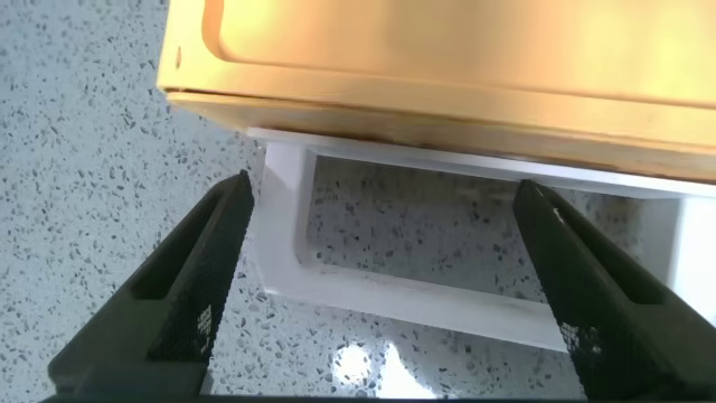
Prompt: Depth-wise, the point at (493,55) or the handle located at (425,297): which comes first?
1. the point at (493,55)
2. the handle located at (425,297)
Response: 1

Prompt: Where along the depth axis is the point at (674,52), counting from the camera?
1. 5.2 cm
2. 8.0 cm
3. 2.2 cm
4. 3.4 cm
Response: 2

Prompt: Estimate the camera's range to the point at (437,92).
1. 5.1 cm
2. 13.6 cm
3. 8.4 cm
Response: 3

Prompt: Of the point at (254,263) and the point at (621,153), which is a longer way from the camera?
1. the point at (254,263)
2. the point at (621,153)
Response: 1

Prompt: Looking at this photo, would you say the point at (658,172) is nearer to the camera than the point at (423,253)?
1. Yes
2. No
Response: 1

